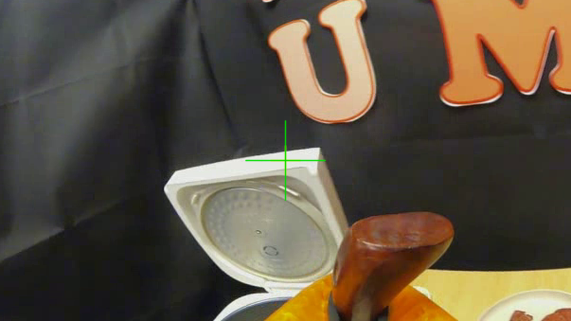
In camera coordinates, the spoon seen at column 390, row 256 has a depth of 7.4 cm.
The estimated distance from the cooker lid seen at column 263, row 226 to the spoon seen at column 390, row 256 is 27.1 cm.
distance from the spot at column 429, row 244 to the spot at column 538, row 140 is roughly 49.3 cm
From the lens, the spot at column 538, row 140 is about 38.1 cm away.
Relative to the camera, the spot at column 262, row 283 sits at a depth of 39.2 cm.
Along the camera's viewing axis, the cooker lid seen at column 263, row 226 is 33.5 cm out.
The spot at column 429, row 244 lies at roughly 7.2 cm from the camera.
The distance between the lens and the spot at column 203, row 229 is 36.7 cm.
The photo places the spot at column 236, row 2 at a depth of 72.7 cm.
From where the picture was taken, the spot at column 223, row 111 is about 90.1 cm away.
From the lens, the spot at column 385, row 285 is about 8.3 cm away.
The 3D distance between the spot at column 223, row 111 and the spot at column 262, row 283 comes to 63.9 cm.
